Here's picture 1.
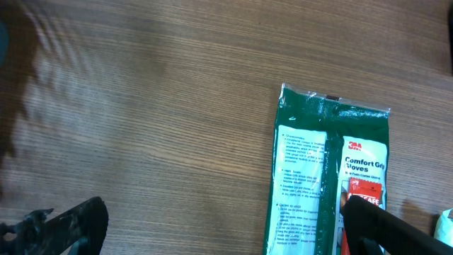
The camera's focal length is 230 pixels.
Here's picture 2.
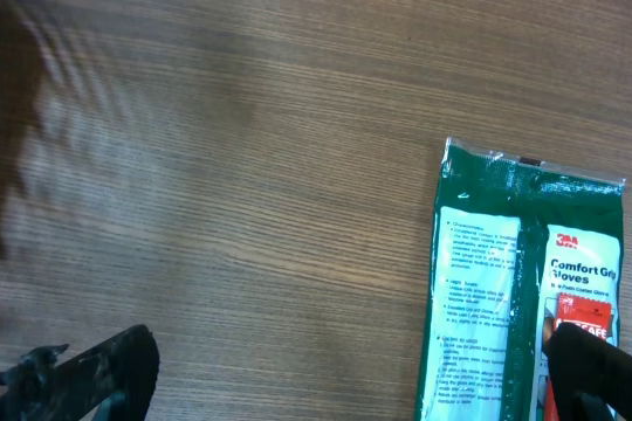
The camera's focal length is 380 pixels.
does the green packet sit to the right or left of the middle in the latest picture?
right

